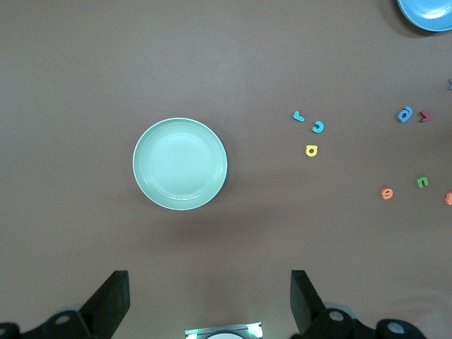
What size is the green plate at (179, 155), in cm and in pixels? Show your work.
Real size ≈ 19.8 cm
Edge pixels: (133, 164), (227, 164)
Apparent size = 227 - 133 = 94 px
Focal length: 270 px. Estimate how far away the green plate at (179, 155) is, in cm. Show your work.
Depth = focal length · real size / apparent size = 270 · 19.8 / 94 = 56.9 cm
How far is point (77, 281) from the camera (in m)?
0.643
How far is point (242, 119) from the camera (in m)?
0.592
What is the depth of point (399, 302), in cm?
70.4
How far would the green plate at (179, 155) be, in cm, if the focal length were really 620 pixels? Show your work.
Depth = focal length · real size / apparent size = 620 · 19.8 / 94 = 130.6 cm
